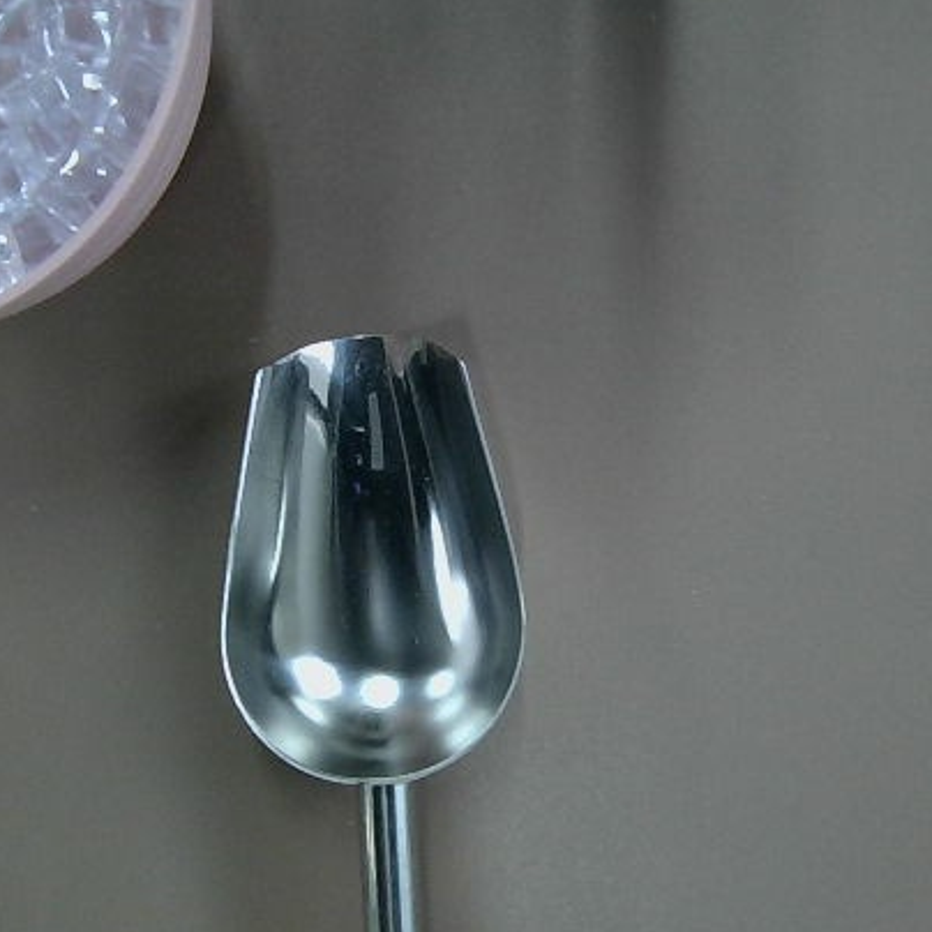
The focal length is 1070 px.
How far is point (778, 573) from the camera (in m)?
0.372
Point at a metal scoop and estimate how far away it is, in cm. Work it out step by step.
Position in the image: (370, 573)
Endpoints: (236, 701), (496, 717)
Span in the image = sqrt((496 - 236)**2 + (717 - 701)**2) = 260 px
Physical span ~ 8.2 cm
Distance = focal length * physical span / span in the image = 1070 * 8.2 / 260 = 33.7 cm
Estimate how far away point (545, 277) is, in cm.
36.5
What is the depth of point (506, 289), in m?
0.366
